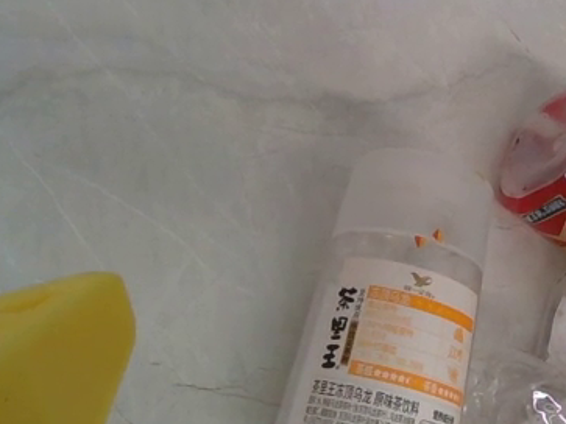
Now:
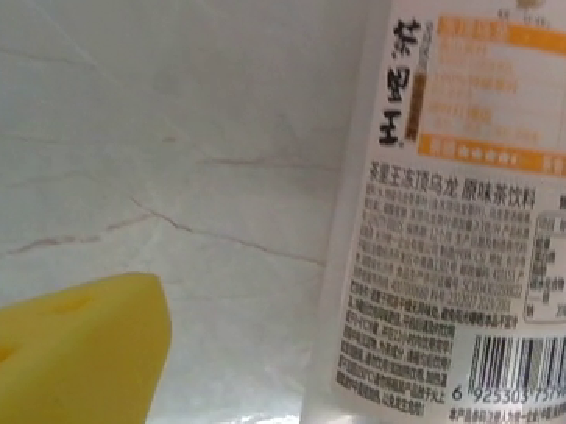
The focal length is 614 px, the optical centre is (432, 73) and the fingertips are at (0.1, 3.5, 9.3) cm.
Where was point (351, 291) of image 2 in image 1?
out of view
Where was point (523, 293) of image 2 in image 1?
out of view
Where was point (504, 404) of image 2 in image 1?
out of view
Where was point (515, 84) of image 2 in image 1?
[411, 332]
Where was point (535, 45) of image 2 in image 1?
[424, 309]
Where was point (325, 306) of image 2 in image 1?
out of view
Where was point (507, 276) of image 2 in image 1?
out of view
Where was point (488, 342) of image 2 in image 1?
out of view
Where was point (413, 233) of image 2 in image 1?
out of view
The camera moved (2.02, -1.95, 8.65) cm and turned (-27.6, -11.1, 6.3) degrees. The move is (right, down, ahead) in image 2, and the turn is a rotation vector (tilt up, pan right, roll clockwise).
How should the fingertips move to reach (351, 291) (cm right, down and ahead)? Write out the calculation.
Match in image 1: out of view, so can't triangulate
Estimated depth ≈ 11.8 cm
Right of the camera = (x - centre x) · depth / focal length = (351 - 432) · 11.8 / 614 = -1.6 cm
Down from the camera = (y - centre y) · depth / focal length = (291 - 73) · 11.8 / 614 = 4.2 cm
From the fingertips = (right, down, depth) - fingertips = (-1.6, 4.2, 11.8) - (0.1, 3.5, 9.3) = (-1.7, 0.7, 2.5) cm
If I closed now, would that point be between the fingertips? no
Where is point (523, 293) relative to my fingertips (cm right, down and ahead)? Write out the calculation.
Match in image 1: out of view, so can't triangulate
Estimated depth ≈ 11.1 cm
Right of the camera = (x - centre x) · depth / focal length = (523 - 432) · 11.1 / 614 = 1.6 cm
Down from the camera = (y - centre y) · depth / focal length = (293 - 73) · 11.1 / 614 = 4.0 cm
From the fingertips = (right, down, depth) - fingertips = (1.6, 4.0, 11.1) - (0.1, 3.5, 9.3) = (1.5, 0.5, 1.8) cm
If I closed now, would that point be between the fingertips? maybe
